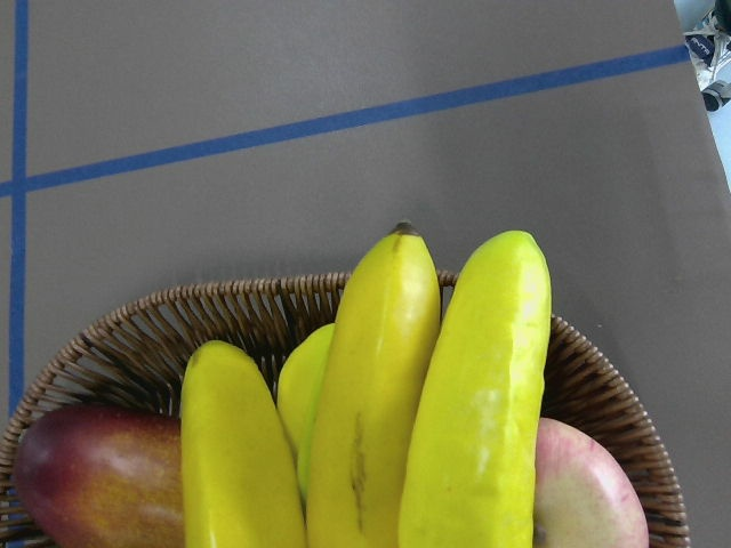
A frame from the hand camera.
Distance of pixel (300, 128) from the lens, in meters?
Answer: 0.311 m
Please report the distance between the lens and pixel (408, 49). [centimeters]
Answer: 30.9 cm
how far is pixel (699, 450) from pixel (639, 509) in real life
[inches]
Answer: 3.5 in
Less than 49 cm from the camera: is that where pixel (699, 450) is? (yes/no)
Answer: yes
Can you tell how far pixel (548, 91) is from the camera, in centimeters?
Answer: 29.2 cm
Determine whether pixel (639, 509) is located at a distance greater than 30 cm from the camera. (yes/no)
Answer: no
